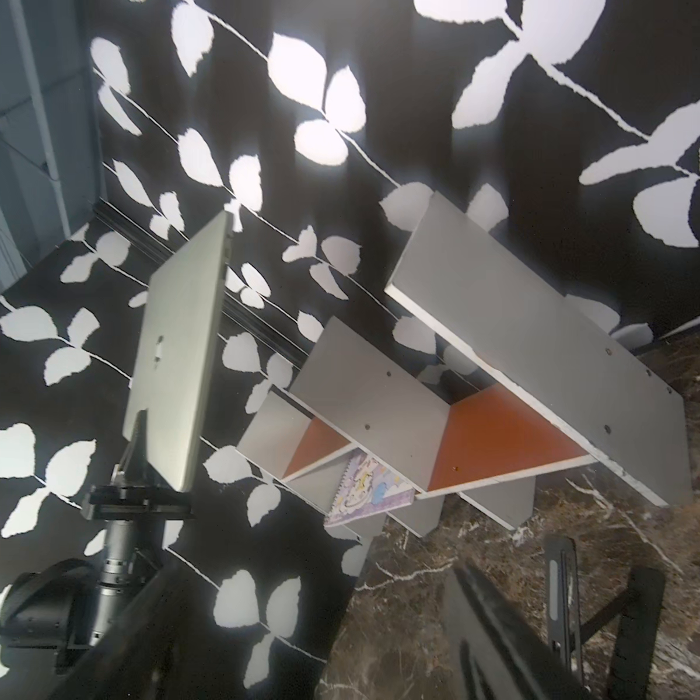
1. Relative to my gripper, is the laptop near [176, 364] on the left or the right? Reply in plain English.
Relative to the end effector, the laptop near [176, 364] falls on the left.
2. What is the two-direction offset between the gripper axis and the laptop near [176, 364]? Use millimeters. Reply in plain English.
The sideways and vertical offset from the gripper's axis to the laptop near [176, 364] is 121 mm left and 68 mm down.
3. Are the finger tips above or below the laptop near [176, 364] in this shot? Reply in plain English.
In the shot, the finger tips are below the laptop near [176, 364].
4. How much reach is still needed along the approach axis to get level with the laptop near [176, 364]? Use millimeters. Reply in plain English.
Along where the gripper points, the separation between its tips and the laptop near [176, 364] is 239 mm.
